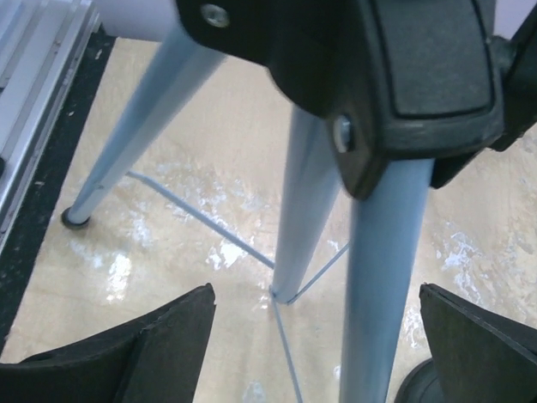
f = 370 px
Q1. Where is the black joint @ (407, 68) left-right relative to the gripper fingers, and how far?
A1. 1.2 centimetres right

Q2. Quick one: depth of the black joint @ (407, 68)?
A2. approx. 4.5 centimetres

